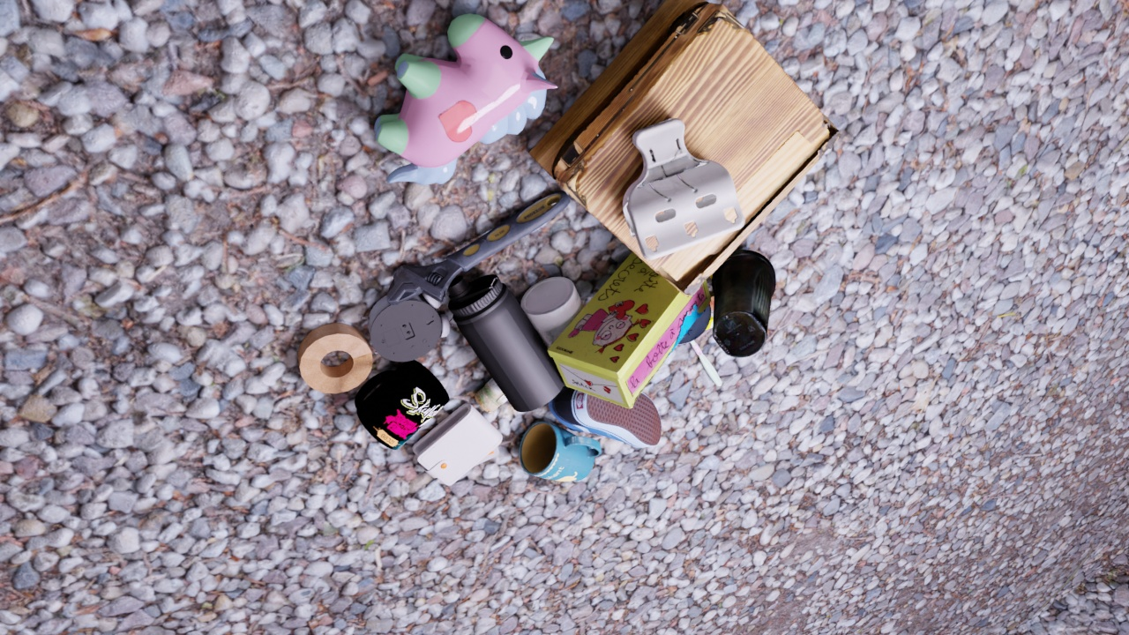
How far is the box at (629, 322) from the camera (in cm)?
110.0
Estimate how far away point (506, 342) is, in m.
1.048
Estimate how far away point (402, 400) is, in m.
1.059
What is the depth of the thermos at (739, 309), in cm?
116.5
